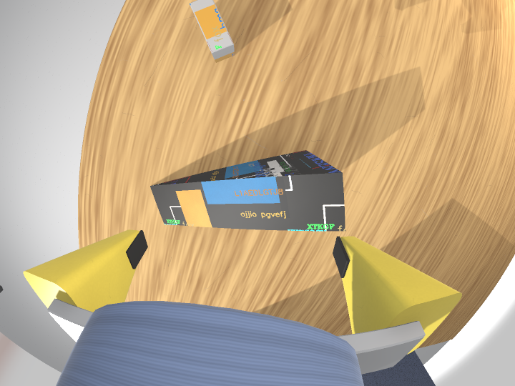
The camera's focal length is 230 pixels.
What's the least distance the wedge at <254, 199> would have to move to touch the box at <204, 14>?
11 centimetres.
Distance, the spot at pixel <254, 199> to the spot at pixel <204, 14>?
17 centimetres.
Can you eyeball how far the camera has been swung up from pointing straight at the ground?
21 deg.
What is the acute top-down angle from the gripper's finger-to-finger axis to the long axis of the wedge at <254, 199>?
12 deg.
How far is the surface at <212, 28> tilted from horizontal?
0 deg.
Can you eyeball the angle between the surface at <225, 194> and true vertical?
63 deg.
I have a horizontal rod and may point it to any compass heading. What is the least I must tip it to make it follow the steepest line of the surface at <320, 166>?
90 deg.
